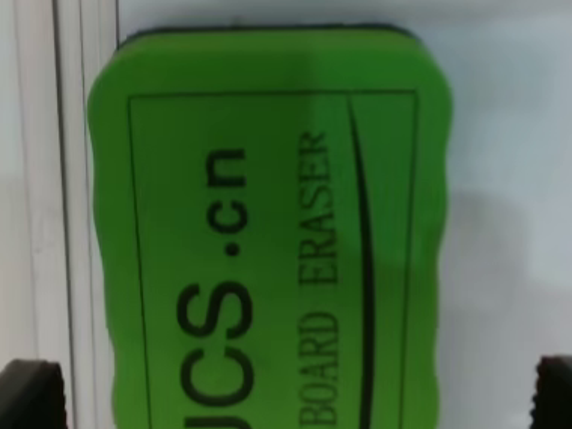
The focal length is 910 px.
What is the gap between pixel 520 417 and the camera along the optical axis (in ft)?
0.65

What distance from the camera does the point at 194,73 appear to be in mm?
142

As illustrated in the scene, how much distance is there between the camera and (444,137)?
14.7 cm

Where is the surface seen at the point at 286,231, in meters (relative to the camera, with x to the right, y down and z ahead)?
(0.000, 0.003, 0.153)

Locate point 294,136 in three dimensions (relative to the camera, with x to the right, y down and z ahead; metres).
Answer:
(0.001, -0.013, 0.146)

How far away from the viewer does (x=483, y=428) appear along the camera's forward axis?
20.1 cm

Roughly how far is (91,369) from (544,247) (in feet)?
0.31

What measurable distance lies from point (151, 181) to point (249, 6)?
0.04m

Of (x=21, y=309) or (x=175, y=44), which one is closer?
(x=175, y=44)

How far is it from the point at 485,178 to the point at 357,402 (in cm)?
4.8

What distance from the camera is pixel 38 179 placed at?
17.3 centimetres

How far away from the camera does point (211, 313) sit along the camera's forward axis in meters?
0.16

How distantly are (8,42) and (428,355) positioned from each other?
93 mm

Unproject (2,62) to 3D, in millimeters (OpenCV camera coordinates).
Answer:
(-51, -28, 164)

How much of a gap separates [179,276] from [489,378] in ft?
0.25

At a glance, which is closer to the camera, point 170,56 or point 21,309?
point 170,56

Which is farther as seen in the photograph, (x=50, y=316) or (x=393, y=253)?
(x=50, y=316)

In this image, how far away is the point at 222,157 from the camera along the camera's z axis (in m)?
0.15

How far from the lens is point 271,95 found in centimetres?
14.4

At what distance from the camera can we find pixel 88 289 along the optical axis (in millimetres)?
183

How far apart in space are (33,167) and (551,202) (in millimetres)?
99
